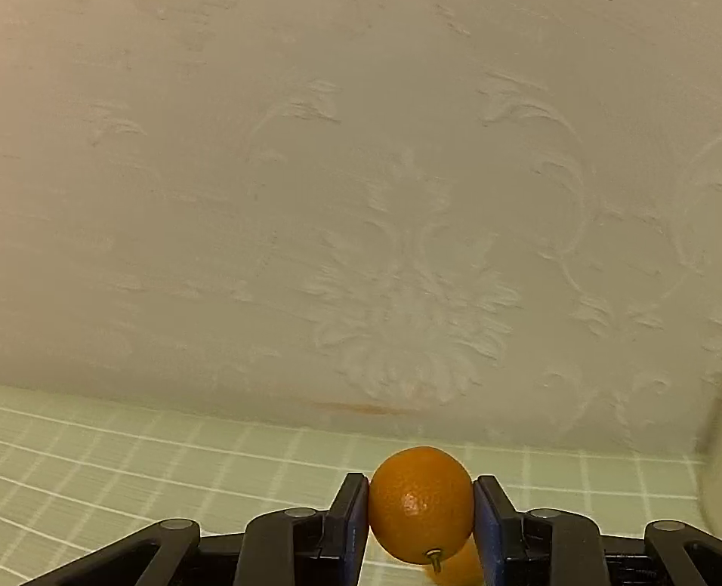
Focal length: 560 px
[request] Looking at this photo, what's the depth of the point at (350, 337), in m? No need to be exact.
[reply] 0.38 m
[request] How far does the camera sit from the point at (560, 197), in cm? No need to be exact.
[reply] 31 cm
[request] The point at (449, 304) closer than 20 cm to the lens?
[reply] no
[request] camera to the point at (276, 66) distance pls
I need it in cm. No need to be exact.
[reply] 32 cm
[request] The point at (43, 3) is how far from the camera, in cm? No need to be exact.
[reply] 33 cm
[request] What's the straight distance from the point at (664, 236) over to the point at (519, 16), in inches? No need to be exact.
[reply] 6 in
